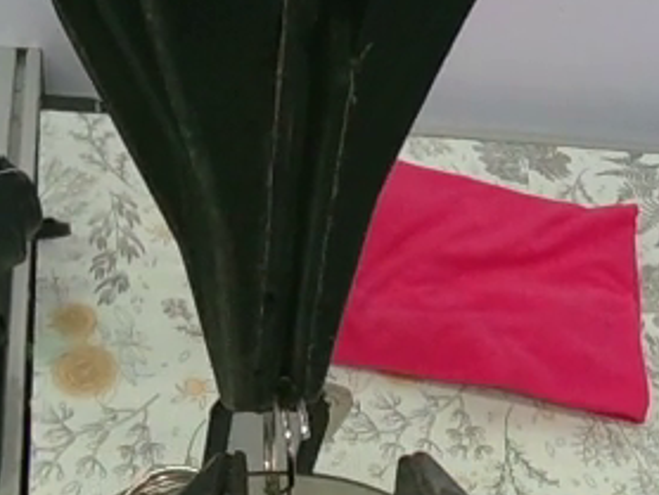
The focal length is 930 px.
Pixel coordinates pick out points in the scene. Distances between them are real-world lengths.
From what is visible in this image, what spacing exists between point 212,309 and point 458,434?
1.484ft

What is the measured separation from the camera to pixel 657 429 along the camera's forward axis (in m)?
0.615

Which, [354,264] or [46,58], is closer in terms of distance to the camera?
[354,264]

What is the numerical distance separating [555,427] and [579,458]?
0.084 ft

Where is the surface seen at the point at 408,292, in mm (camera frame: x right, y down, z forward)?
(54, 32, 630)

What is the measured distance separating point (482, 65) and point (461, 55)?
0.075ft

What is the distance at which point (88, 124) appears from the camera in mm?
717

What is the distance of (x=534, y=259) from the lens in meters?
0.690

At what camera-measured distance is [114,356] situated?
0.564m

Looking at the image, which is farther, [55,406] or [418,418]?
[418,418]

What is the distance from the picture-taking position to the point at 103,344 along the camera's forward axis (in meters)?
0.568

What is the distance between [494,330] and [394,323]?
0.070 metres

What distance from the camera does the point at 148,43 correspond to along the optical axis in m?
0.137

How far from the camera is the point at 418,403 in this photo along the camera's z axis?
1.922 feet

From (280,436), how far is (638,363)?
53.1 centimetres

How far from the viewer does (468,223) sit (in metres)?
0.696

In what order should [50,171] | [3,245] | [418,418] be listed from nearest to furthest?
[3,245]
[418,418]
[50,171]

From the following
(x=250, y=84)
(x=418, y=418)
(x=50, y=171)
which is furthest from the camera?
(x=50, y=171)

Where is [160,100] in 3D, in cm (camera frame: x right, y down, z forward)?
(-2.5, -2.2, 14.2)

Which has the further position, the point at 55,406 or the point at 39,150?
the point at 39,150

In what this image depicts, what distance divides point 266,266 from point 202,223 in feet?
0.057

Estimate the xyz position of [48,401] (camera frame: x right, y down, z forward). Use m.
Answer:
(-0.162, 0.089, 0.529)

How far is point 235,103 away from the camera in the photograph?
113 millimetres
